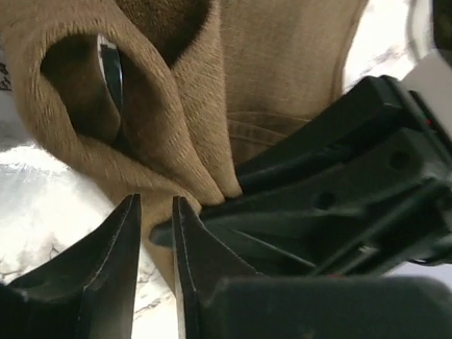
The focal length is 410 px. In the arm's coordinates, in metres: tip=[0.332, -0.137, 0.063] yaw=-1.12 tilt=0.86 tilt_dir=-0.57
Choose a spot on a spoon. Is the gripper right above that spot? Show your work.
Spoon: pixel (110, 74)
Going straight down, the gripper lands at: (126, 187)
Gap right in the image ≈ 0.012 m, after correcting for the viewing angle (in raw pixels, the point is left of the landing spot)
Gap up in the image ≈ 0.039 m
Image right, in the arm's axes = (cos(yaw), sin(yaw)) = (cos(-1.12), sin(-1.12)) = (0.436, -0.900)
Image up, in the arm's axes = (-sin(yaw), cos(yaw)) = (0.900, 0.436)
Move = gap right × image right + gap up × image up = 0.012 × (0.436, -0.900) + 0.039 × (0.900, 0.436) = (0.040, 0.006) m
New position = tip + move = (0.332, -0.137) + (0.040, 0.006) = (0.372, -0.131) m
Distance to move = √(0.040² + 0.006²) = 0.040 m
Lined up (within 0.02 m)? 0.040 ≥ 0.02, so no
